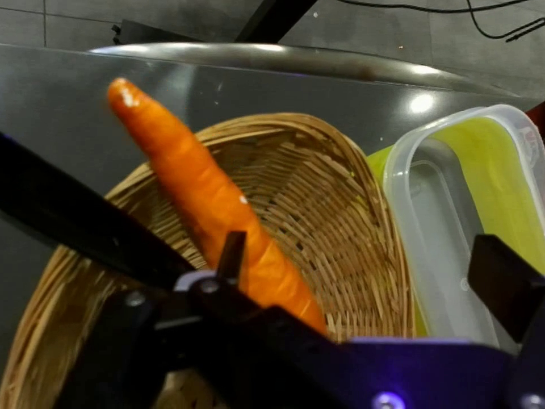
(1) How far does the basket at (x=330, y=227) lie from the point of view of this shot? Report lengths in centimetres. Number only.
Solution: 22.7
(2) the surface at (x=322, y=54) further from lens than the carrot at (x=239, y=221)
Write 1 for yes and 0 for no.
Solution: 1
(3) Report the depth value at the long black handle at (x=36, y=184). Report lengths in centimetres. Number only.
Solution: 14.6
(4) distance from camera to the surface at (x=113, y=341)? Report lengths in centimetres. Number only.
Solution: 9.3
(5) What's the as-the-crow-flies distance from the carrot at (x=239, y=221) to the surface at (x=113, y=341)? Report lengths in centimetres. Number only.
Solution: 7.4
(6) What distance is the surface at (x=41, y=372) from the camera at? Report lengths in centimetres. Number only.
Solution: 16.4
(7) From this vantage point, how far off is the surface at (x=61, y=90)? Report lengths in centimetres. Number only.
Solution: 21.8
